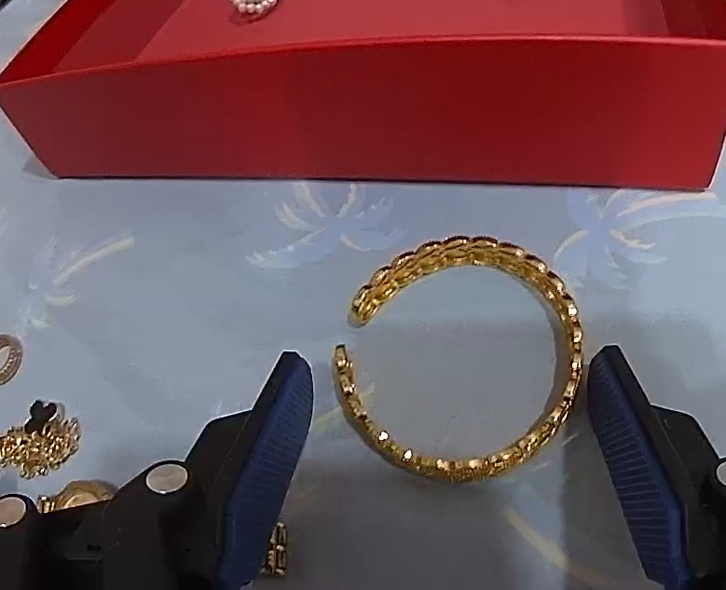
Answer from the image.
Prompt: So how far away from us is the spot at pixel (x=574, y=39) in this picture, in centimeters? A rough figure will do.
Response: 11

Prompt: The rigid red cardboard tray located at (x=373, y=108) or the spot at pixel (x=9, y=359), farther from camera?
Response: spot at pixel (x=9, y=359)

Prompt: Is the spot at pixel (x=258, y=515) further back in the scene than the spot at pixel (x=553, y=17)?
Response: no

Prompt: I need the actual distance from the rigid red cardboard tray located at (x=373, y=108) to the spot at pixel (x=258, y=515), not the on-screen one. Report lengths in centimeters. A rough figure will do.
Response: 10

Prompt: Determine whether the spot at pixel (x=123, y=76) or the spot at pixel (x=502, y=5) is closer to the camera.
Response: spot at pixel (x=123, y=76)

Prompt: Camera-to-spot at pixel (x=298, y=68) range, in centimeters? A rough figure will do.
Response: 13

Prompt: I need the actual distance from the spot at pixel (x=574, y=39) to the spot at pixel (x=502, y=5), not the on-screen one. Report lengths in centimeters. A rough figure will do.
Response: 11

